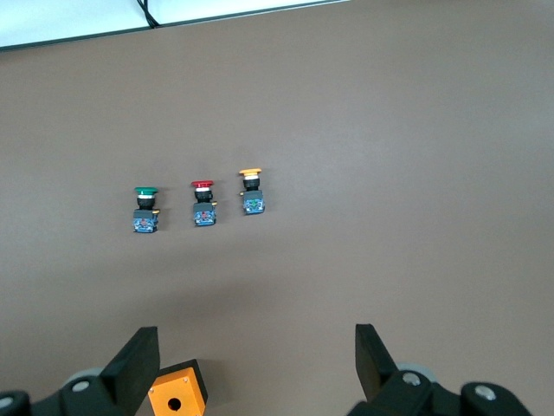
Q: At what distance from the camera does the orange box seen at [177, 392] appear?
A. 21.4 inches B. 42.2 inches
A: A.
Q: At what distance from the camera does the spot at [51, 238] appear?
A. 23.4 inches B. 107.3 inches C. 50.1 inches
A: A.
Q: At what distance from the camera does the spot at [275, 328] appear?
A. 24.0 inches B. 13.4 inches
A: A.
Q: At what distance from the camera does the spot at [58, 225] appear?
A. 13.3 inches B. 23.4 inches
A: B.
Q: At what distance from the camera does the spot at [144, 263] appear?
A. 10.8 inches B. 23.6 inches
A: B.
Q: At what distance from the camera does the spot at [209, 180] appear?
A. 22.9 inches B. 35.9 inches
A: A.
